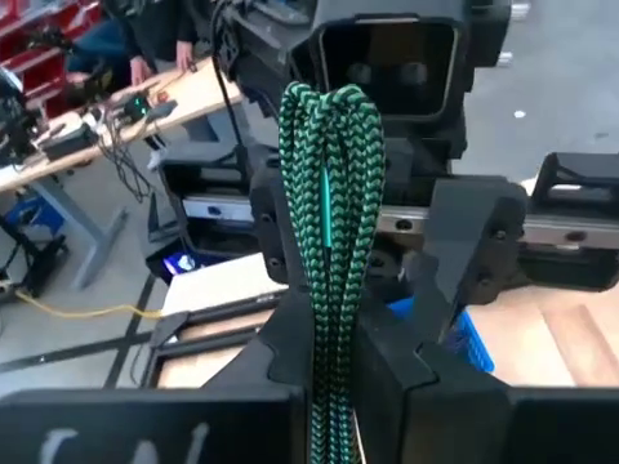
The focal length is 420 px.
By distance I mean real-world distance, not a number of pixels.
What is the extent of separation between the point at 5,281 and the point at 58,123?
1045mm

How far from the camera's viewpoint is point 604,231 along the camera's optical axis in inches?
6.11

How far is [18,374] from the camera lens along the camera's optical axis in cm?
209.3

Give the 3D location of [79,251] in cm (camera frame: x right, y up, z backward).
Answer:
(-160.0, -13.8, -281.8)

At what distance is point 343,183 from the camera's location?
0.089 metres

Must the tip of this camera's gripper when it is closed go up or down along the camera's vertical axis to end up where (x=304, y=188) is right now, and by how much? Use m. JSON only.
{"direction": "up", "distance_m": 0.029}

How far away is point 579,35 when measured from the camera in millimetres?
2560

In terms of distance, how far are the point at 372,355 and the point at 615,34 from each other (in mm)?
3135

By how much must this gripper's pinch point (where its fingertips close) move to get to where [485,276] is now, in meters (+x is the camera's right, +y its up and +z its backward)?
(0.060, 0.003, -0.049)

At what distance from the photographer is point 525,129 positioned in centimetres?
211.9

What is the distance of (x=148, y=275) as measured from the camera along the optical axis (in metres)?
2.322

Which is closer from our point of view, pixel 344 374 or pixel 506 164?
pixel 344 374

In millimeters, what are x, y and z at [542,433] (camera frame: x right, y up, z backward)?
(20, -18, -37)

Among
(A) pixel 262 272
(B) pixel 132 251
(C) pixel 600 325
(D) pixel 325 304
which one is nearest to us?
(D) pixel 325 304

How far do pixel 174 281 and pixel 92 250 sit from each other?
2200 mm

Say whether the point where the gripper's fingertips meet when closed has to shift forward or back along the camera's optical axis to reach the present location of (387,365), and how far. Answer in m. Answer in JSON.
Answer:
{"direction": "back", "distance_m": 0.042}

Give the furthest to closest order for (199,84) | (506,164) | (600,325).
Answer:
1. (506,164)
2. (199,84)
3. (600,325)

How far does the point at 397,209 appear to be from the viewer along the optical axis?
166mm

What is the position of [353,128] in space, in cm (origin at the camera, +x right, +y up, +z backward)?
(0.9, 2.2, -8.7)

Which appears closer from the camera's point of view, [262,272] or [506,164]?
[262,272]

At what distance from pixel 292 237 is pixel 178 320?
566 millimetres

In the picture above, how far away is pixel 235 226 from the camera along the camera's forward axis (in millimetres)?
201

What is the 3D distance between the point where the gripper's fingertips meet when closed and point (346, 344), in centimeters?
2.1

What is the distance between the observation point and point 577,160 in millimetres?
154

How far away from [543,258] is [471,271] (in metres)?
0.054

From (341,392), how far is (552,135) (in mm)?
2294
